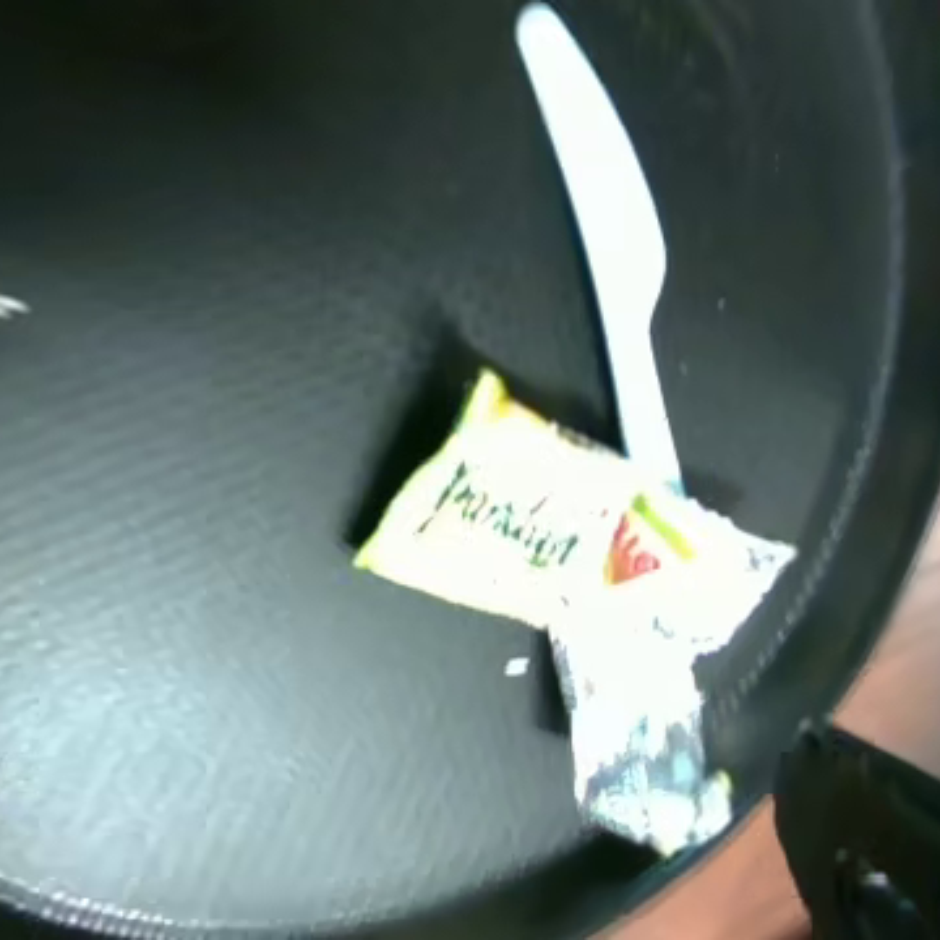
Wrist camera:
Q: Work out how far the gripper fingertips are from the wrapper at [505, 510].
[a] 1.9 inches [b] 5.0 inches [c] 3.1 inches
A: b
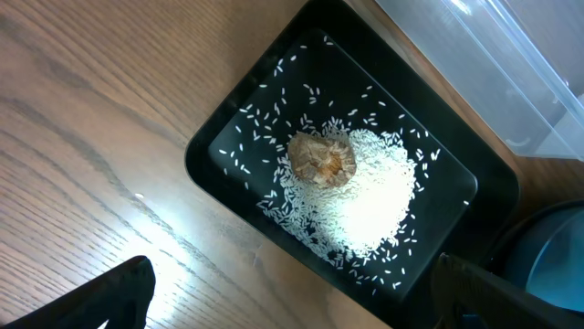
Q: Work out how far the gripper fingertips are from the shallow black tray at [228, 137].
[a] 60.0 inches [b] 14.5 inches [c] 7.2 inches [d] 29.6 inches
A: c
